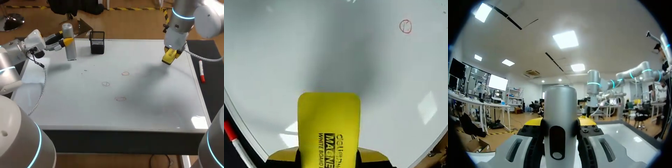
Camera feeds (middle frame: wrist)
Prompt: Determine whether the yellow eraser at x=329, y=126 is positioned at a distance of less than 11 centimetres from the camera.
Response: Yes.

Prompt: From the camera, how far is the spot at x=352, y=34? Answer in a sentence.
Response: From the viewpoint of this photo, the spot at x=352, y=34 is 19.1 centimetres away.

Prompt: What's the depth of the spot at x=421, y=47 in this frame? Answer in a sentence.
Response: The z-distance from the camera to the spot at x=421, y=47 is 20.8 centimetres.

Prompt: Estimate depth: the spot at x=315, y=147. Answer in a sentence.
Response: The depth of the spot at x=315, y=147 is 8.3 centimetres.

